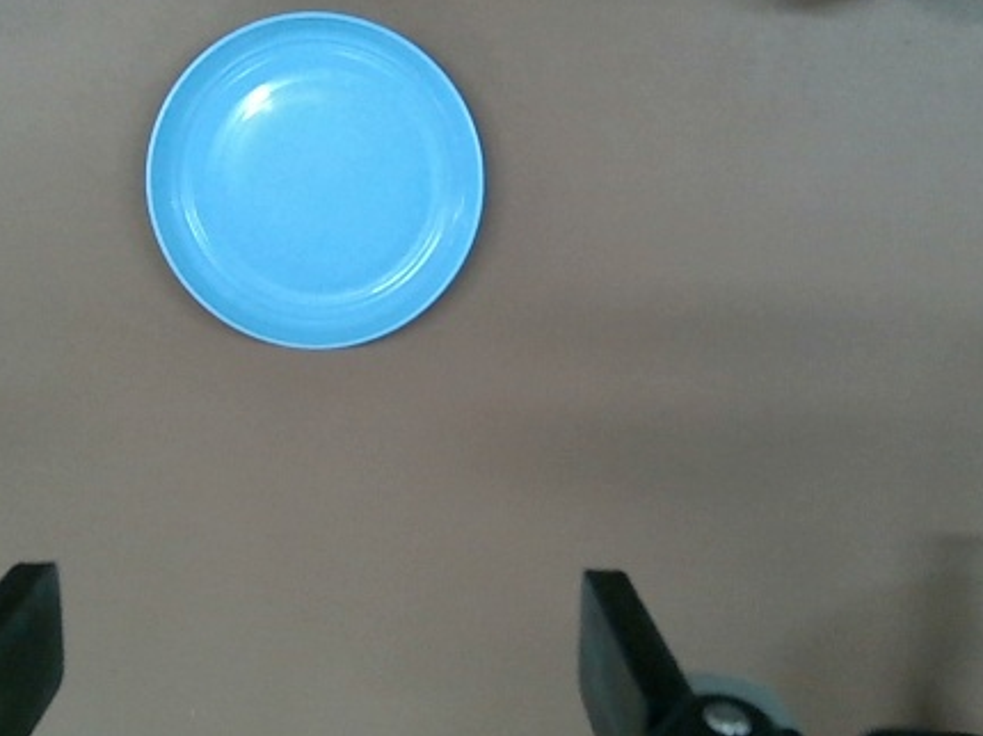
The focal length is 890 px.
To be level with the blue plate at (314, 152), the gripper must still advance 385 millimetres.
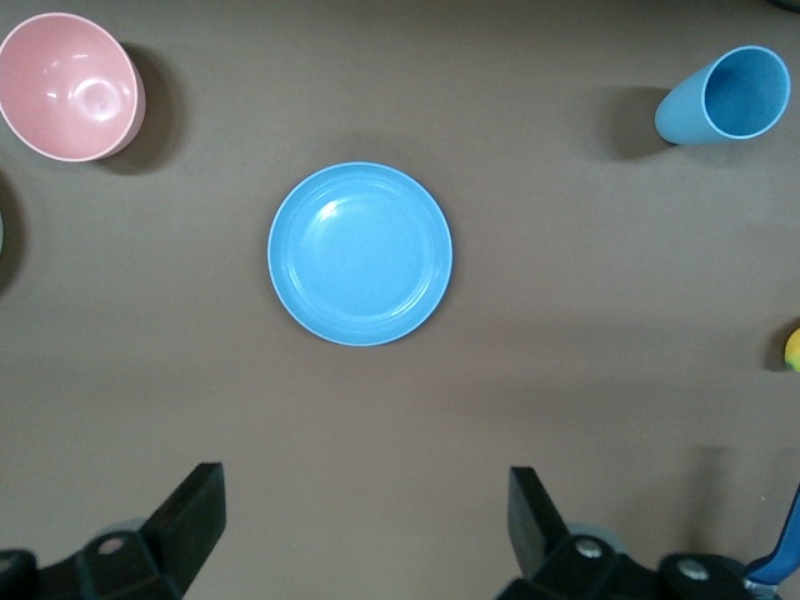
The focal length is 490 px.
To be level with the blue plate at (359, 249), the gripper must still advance 385 millimetres.
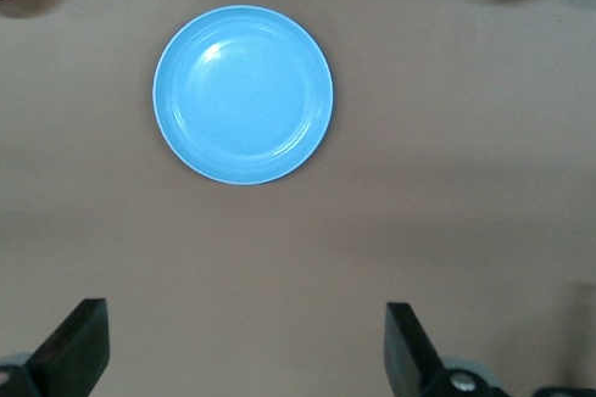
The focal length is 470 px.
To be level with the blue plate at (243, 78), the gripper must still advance 385 millimetres.
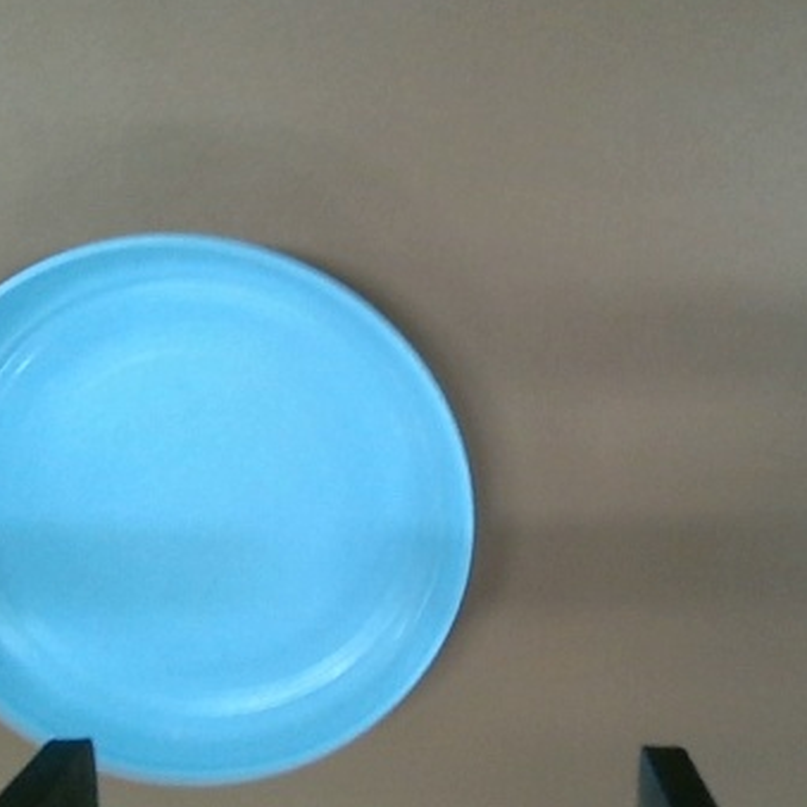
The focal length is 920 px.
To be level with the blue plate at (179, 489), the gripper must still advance 170 millimetres.
